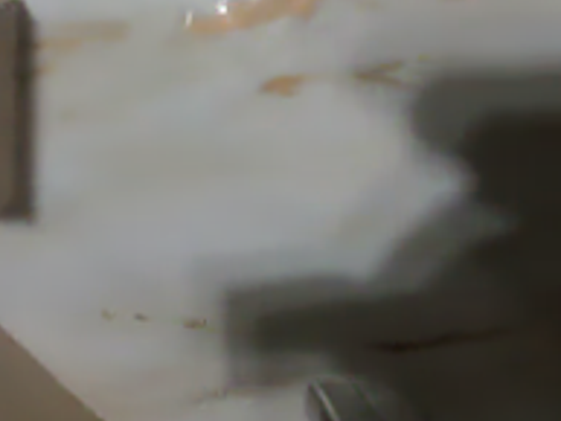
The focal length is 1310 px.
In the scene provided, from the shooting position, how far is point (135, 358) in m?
0.399

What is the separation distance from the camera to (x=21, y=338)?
1.304 ft

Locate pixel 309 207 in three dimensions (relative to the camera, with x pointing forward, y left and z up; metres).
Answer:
(0.390, -0.008, 0.001)

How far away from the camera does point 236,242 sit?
0.392 meters

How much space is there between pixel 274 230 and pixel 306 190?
0.61 inches

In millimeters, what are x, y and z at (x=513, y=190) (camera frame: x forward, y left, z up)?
(390, -67, 6)

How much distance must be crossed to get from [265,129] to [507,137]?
69 millimetres

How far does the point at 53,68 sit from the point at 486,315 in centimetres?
14.6

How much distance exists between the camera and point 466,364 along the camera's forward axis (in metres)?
0.401

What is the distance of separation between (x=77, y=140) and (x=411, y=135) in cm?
9.8

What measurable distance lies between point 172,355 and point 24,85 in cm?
9.3

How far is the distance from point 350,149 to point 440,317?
57 millimetres

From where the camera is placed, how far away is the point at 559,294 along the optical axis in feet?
1.302

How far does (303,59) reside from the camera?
0.382 meters

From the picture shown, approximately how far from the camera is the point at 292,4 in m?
0.378

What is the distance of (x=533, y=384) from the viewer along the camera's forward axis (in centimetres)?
40.2

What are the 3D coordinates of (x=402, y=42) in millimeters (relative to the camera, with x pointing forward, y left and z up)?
(381, -35, 48)

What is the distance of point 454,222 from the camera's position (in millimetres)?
392
